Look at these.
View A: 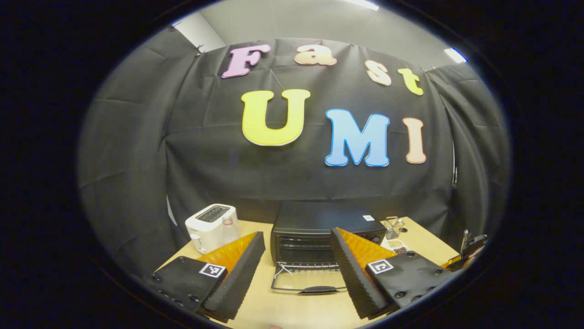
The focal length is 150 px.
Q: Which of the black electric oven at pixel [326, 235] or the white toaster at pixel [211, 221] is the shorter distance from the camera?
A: black electric oven
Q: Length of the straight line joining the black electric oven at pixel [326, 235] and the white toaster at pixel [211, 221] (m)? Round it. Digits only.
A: 0.41
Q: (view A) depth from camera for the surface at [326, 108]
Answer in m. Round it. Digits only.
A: 0.69
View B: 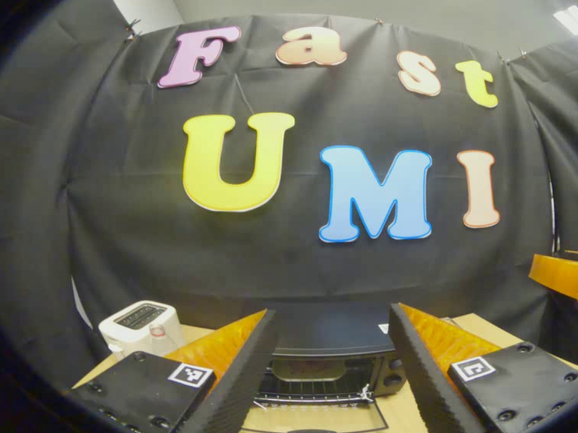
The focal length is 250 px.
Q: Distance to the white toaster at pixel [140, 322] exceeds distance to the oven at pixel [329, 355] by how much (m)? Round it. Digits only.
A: 0.13
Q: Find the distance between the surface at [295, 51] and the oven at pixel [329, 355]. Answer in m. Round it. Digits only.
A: 1.05
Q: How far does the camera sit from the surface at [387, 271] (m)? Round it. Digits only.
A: 0.70
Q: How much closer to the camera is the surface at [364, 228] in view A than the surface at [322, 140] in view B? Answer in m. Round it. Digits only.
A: 0.37
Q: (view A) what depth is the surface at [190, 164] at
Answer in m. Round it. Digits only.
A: 0.68
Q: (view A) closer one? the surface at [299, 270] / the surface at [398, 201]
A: surface at [299, 270]
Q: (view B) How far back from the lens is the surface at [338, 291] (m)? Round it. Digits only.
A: 0.71
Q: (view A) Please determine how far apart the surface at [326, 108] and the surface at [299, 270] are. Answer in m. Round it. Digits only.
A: 0.81
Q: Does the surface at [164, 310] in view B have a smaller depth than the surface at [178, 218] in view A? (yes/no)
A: Yes
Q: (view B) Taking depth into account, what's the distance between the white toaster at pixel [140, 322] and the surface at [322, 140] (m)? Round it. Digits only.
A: 0.79
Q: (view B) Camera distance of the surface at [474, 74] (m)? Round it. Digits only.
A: 0.68
